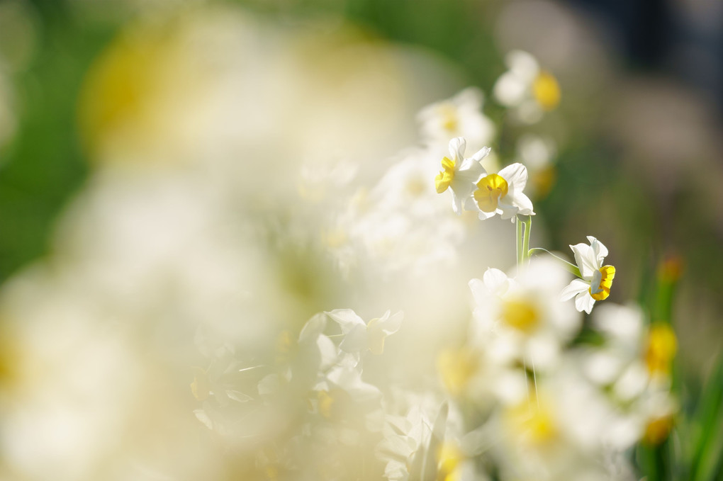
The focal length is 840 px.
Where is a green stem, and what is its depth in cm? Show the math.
Pixel: (562, 260)
Endpoints: (532, 248), (582, 275)
Apparent size = √((582 - 532)² + (275 - 248)²) = 57 px
Physical size ≈ 2.1 cm
Depth = focal length · physical size / apparent size = 840 · 2.1 / 57 = 30.9 cm
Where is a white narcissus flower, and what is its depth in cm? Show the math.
Pixel: (522, 316)
Endpoints: (472, 294), (573, 336)
Apparent size = √((573 - 472)² + (336 - 294)²) = 109 px
Physical size ≈ 3.5 cm
Depth = focal length · physical size / apparent size = 840 · 3.5 / 109 = 27.0 cm
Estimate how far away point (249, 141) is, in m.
0.285
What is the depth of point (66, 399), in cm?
25.4
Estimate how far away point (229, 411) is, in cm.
29.6
